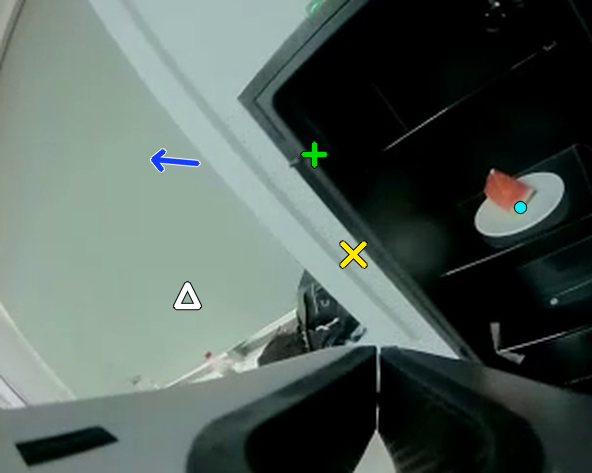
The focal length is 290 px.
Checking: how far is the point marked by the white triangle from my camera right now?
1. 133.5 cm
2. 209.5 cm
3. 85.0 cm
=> 1. 133.5 cm
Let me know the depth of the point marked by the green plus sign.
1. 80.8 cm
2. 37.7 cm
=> 2. 37.7 cm
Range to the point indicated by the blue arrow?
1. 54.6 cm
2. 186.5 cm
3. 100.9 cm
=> 3. 100.9 cm
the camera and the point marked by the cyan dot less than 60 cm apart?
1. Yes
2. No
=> 1. Yes
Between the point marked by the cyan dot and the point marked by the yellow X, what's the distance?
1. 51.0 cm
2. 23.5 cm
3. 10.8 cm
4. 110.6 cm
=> 1. 51.0 cm
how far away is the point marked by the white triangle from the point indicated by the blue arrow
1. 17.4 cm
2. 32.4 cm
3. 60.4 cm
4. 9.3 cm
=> 3. 60.4 cm
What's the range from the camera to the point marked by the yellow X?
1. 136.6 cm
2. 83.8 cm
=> 2. 83.8 cm
